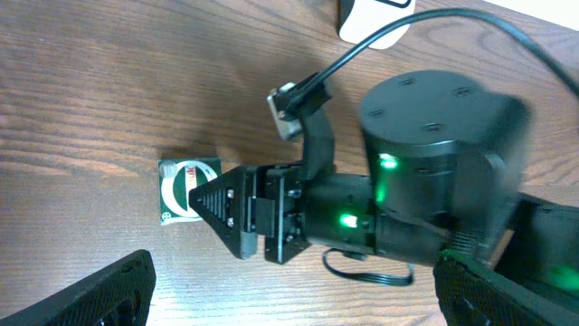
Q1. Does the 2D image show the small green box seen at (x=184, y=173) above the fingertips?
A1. Yes.

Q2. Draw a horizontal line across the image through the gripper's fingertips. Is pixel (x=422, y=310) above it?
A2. No.

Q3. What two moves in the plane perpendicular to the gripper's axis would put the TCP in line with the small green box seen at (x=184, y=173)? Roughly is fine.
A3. Go 11 cm to the left and 7 cm down.

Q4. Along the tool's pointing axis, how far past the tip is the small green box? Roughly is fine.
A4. Something like 19 cm.

